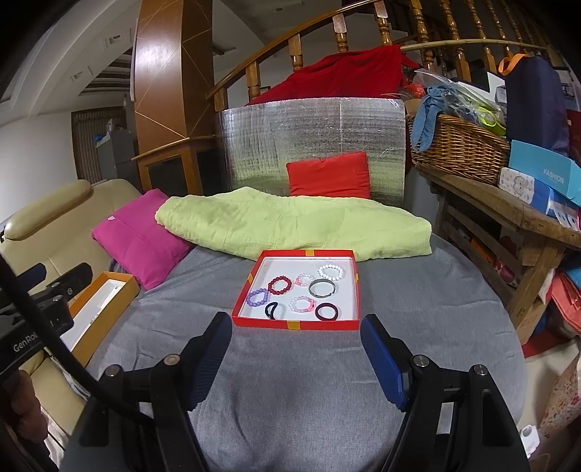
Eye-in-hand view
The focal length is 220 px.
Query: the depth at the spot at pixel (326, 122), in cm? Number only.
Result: 96
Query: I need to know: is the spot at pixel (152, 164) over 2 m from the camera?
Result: Nope.
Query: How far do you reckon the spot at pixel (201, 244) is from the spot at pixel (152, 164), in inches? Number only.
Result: 30
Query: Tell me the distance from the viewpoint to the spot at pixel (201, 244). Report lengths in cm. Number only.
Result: 67
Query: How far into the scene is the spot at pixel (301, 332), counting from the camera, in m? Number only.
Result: 0.42
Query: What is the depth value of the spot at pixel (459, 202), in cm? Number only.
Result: 91
